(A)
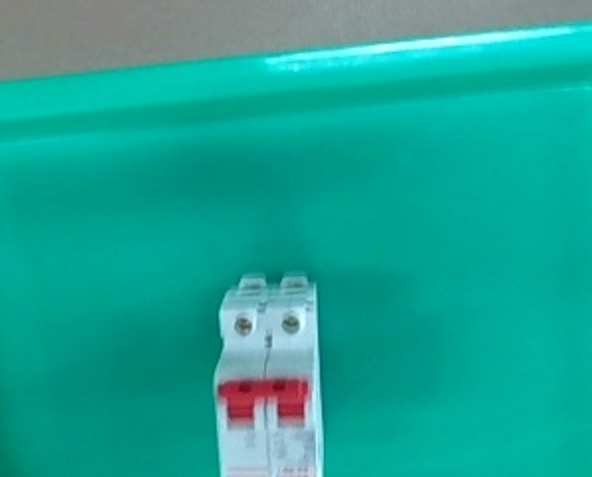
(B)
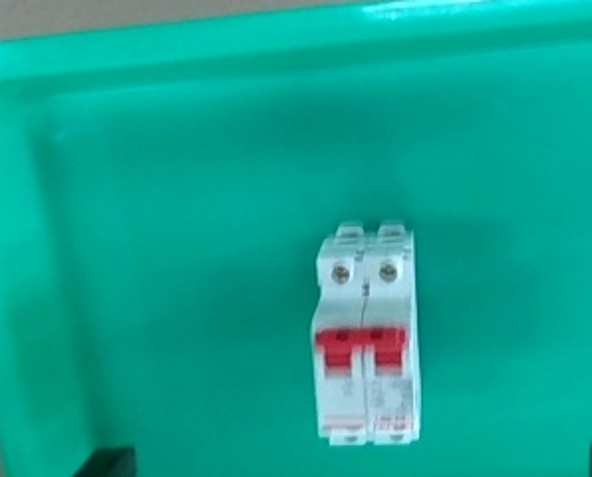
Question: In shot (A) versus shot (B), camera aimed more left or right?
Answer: right

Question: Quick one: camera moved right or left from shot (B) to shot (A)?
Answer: right

